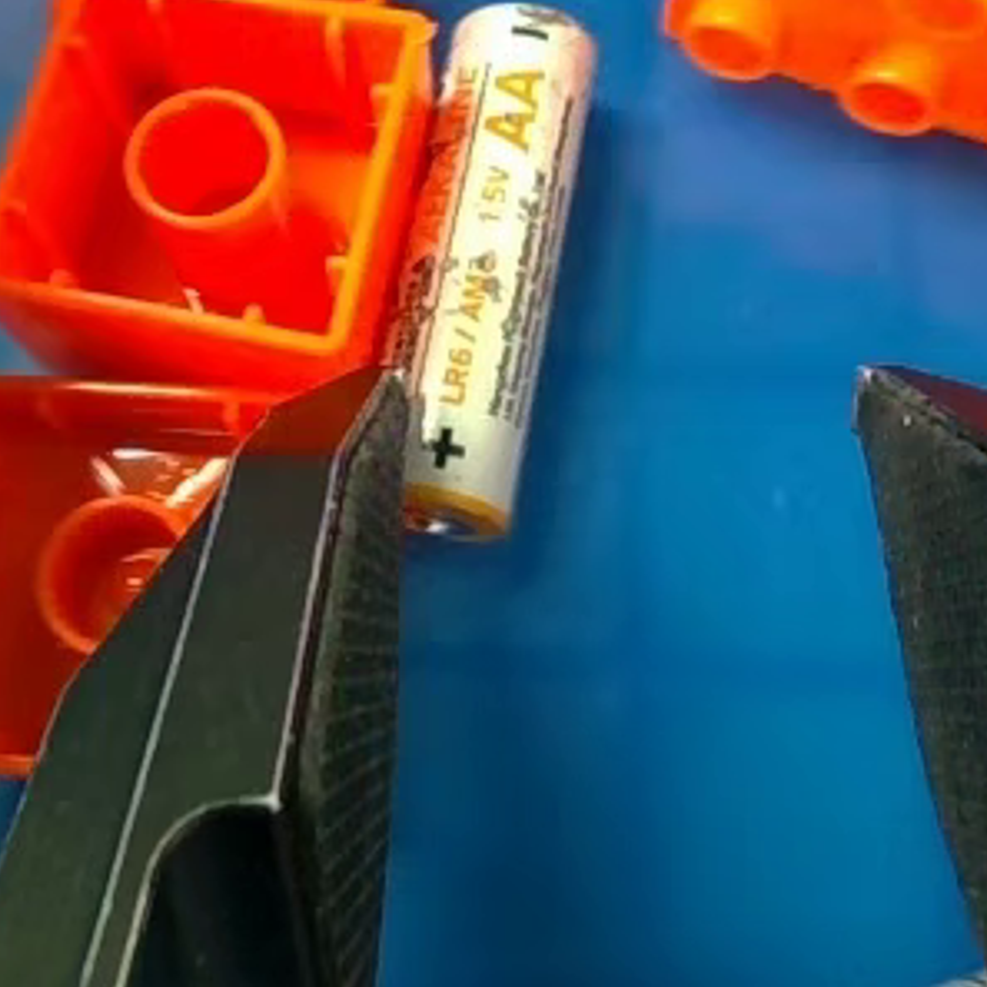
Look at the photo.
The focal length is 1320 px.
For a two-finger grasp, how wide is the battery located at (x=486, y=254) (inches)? About 0.5 inches
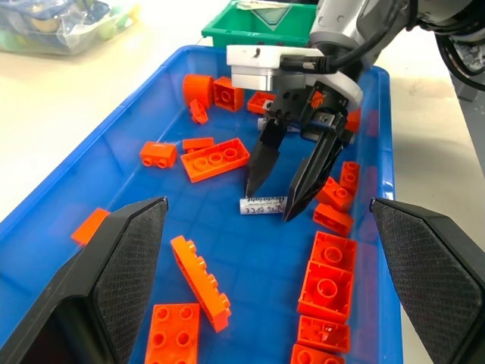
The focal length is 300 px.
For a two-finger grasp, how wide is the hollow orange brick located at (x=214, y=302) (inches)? About 0.6 inches
